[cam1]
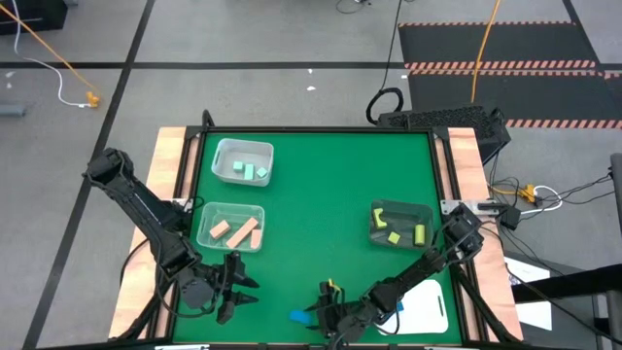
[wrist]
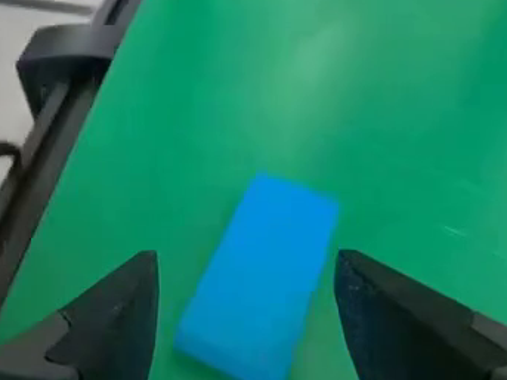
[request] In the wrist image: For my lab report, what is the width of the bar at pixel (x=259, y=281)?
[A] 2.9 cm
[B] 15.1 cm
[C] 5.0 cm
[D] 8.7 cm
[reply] [A]
